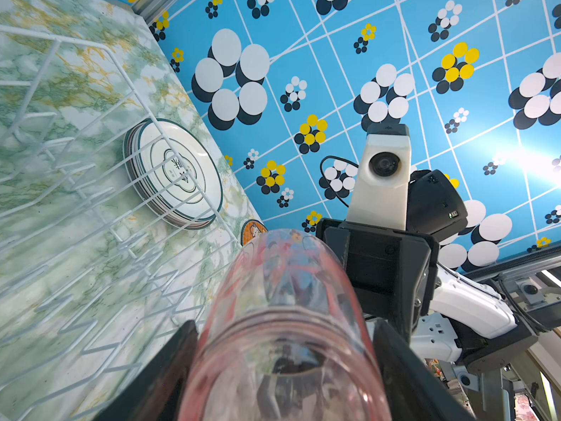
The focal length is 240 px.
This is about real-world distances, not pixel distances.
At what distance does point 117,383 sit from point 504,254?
902mm

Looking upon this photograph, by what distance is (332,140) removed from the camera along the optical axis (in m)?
0.629

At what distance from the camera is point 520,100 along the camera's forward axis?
52.0cm

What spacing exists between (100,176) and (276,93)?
1.472 feet

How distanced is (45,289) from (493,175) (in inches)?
33.78

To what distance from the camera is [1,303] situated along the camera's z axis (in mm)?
208

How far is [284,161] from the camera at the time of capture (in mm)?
674

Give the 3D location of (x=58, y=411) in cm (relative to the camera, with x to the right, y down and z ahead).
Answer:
(-18.8, 15.7, 21.6)

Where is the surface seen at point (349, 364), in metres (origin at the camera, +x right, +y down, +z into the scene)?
(0.020, 0.041, 0.071)

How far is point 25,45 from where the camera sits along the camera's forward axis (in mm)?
290

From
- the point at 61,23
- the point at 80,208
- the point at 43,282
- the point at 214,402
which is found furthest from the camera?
the point at 61,23

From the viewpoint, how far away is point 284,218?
0.744m

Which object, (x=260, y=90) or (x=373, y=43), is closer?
(x=373, y=43)

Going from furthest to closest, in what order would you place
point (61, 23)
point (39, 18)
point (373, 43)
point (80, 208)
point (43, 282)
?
1. point (373, 43)
2. point (61, 23)
3. point (39, 18)
4. point (80, 208)
5. point (43, 282)

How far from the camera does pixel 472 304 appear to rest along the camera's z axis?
347 mm

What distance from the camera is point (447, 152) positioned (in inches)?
23.23

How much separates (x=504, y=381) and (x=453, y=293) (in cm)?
40.6

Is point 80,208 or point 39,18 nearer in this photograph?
point 80,208

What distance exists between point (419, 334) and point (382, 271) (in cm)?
30.6

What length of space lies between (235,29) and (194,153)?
1.086 ft

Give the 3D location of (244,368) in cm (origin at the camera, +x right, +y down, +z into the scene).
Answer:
(-1.0, 4.1, 7.0)

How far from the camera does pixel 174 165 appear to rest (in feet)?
1.343

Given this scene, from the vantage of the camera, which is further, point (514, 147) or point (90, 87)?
point (514, 147)
